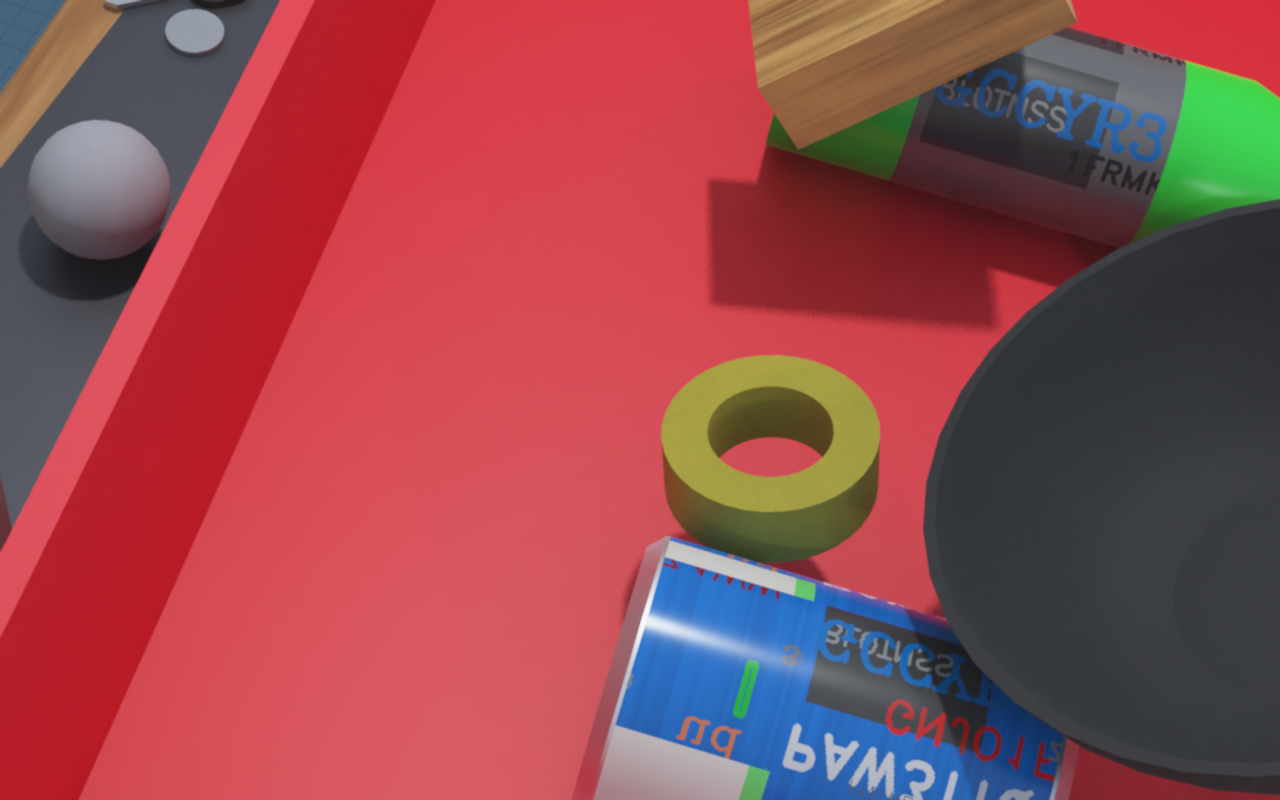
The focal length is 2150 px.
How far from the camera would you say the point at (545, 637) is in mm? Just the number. 575
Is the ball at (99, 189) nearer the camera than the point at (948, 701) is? No
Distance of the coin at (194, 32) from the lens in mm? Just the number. 677
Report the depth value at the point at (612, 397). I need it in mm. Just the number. 621
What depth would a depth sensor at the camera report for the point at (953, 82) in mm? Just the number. 633
